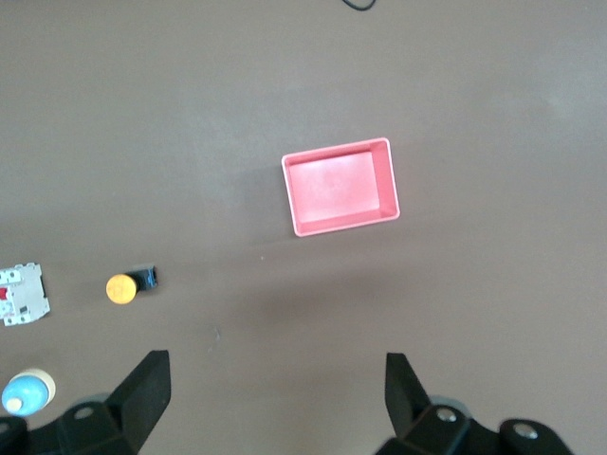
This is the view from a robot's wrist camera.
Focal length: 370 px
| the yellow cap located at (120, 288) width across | 1.6 in |
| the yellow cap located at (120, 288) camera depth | 18.8 in |
